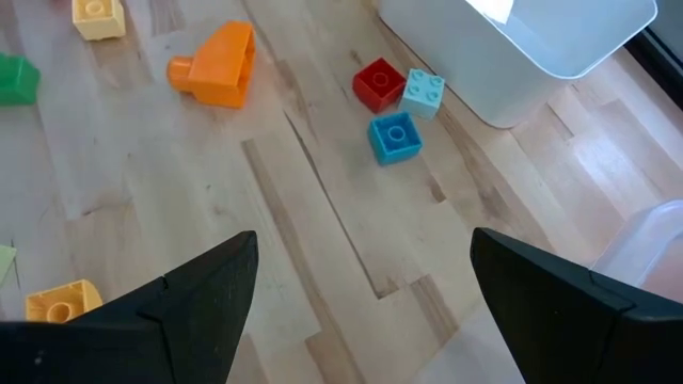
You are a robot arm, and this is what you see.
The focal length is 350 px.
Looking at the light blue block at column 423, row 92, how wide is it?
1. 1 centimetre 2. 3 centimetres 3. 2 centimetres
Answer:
2
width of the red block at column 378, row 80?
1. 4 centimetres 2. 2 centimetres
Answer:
1
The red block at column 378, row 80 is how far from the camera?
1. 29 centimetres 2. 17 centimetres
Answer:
1
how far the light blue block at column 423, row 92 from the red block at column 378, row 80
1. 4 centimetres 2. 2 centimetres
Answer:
1
